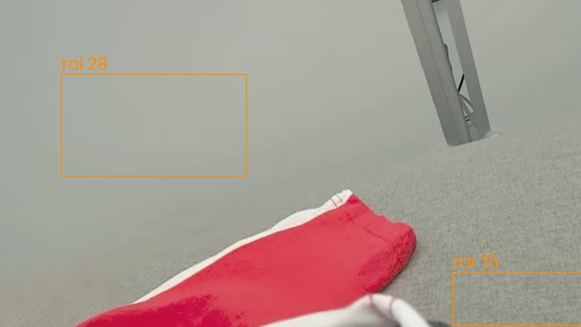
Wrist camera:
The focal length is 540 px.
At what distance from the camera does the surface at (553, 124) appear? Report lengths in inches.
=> 17.9 in
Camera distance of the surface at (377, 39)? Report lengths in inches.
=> 29.5 in
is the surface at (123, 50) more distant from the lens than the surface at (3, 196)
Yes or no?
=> no
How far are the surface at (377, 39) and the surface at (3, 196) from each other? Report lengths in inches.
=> 27.3 in
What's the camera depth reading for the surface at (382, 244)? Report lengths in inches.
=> 13.4 in
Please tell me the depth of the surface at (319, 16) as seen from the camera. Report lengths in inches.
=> 29.9 in
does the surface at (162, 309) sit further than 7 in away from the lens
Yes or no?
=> yes
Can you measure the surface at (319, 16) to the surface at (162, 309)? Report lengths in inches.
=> 19.6 in
